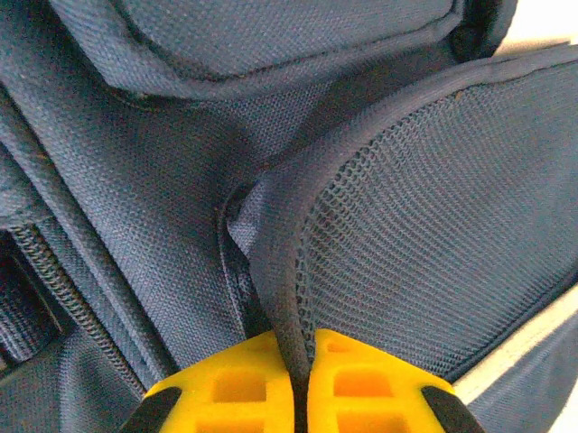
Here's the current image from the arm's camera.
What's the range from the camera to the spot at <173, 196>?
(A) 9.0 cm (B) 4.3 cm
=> A
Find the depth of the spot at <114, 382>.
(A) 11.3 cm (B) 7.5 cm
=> A
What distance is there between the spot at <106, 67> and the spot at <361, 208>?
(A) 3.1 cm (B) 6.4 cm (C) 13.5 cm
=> B
